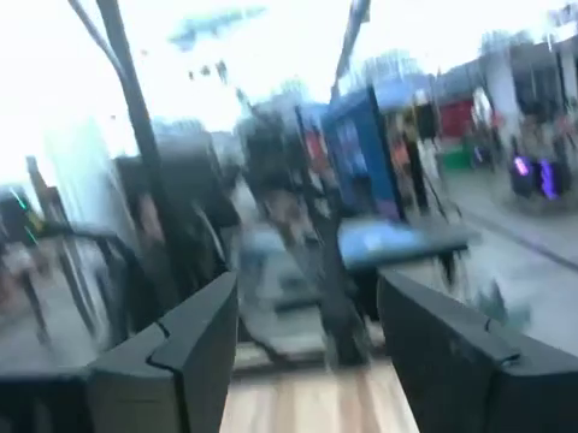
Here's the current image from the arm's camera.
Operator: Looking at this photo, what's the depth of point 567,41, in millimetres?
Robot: 3953 millimetres
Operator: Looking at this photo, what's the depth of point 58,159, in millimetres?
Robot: 3143 millimetres
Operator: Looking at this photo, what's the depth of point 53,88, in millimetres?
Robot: 3080 millimetres
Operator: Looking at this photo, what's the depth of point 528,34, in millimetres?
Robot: 3991 millimetres
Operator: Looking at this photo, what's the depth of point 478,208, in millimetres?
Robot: 4358 millimetres
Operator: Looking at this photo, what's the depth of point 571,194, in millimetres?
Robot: 4138 millimetres
